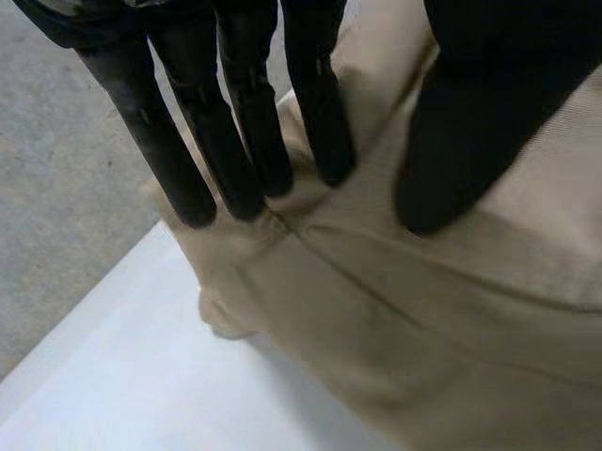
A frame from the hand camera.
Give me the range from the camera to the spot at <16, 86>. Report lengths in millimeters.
The camera is 431 millimeters from the spot at <16, 86>.
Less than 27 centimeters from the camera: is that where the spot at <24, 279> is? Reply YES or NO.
NO.
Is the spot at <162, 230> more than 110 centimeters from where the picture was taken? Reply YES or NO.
NO.
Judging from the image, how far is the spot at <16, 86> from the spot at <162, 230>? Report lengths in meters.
Close to 0.235 meters.
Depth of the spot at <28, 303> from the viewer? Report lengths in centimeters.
46.8 centimeters, roughly.
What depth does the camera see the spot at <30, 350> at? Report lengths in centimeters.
It's about 47.6 centimeters away.
